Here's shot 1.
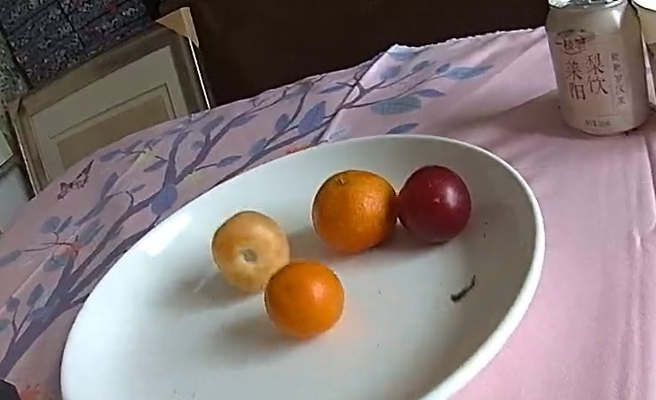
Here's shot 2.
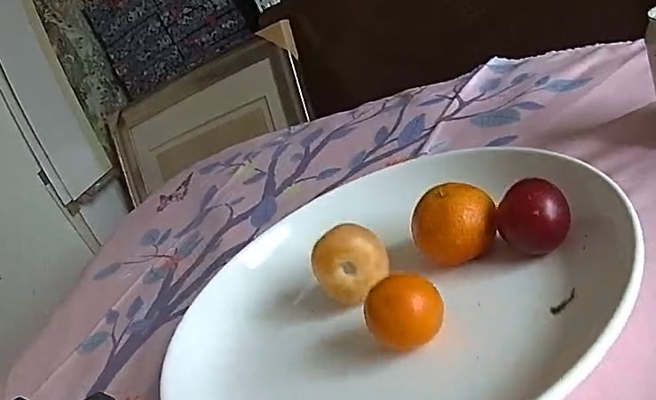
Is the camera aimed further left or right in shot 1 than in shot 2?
Right
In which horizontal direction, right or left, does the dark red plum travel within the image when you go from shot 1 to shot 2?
Right
